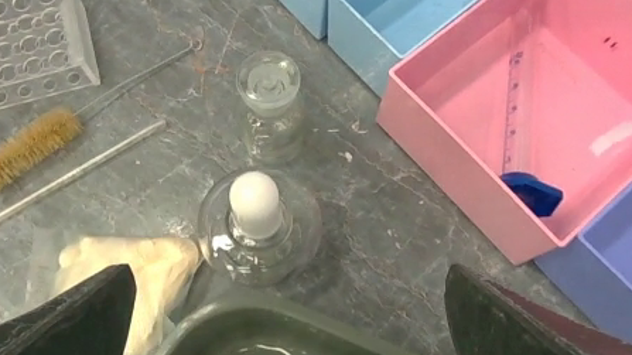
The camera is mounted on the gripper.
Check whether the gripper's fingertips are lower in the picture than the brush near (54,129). Yes.
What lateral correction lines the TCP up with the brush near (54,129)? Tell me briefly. It comes to 17.2 cm to the left.
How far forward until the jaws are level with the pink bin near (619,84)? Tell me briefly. Something like 25.7 cm.
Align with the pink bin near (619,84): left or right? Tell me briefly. I'd say right.
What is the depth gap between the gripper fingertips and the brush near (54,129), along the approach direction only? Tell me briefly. 22.1 cm along the approach axis.
